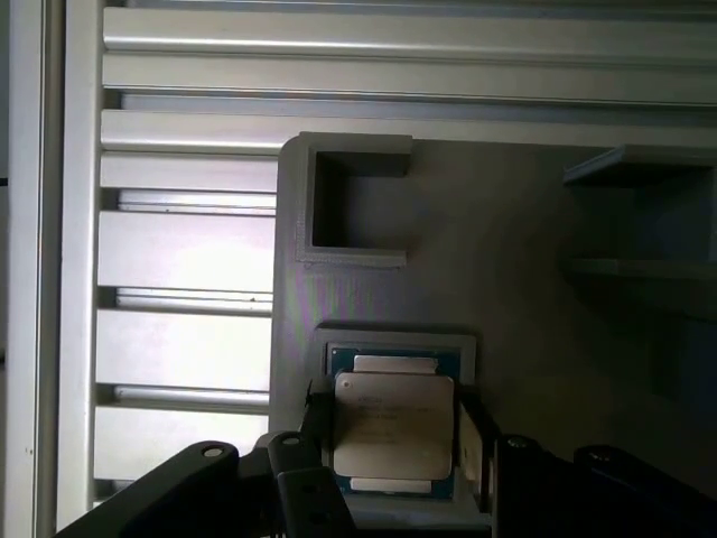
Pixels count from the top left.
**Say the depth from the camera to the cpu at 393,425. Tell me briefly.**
The depth is 15.5 centimetres.

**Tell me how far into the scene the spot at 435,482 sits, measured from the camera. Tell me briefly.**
Looks like 15.8 centimetres.

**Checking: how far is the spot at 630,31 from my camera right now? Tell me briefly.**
16.9 centimetres from the camera.

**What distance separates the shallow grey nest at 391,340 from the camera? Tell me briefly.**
16.0 centimetres or so.

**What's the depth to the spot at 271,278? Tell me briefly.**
Approximately 17.5 centimetres.

